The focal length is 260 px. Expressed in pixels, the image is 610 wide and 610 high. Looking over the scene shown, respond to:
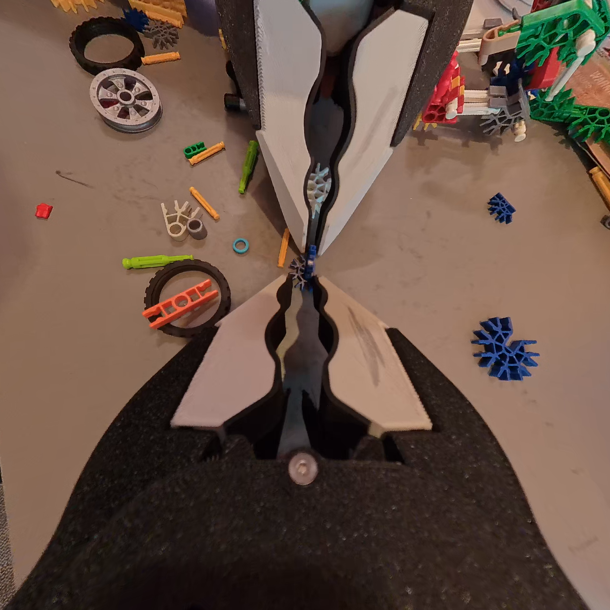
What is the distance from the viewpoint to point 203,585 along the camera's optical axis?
3.8 centimetres

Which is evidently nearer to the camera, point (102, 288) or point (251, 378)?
point (251, 378)

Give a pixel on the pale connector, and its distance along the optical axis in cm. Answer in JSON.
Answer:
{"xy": [318, 188], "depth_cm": 16.6}

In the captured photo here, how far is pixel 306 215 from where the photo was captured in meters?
0.133

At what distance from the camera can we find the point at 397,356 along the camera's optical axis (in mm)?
83

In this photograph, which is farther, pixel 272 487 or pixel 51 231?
pixel 51 231

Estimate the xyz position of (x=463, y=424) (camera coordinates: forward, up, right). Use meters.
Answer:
(0.064, -0.030, 0.039)

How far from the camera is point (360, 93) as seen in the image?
105 mm

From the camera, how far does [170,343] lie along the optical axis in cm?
14.1

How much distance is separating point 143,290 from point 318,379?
0.112 metres

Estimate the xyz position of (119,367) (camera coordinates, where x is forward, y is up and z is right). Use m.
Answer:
(0.136, -0.033, -0.098)

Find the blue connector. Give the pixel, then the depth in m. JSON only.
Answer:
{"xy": [299, 270], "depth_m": 0.156}

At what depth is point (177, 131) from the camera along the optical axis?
0.171 metres

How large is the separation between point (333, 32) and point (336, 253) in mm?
101

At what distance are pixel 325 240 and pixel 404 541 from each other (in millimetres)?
126

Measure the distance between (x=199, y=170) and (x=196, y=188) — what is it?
14 millimetres

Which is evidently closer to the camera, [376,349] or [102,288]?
[376,349]

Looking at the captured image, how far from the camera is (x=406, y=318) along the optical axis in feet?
0.516

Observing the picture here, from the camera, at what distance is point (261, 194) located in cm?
16.7
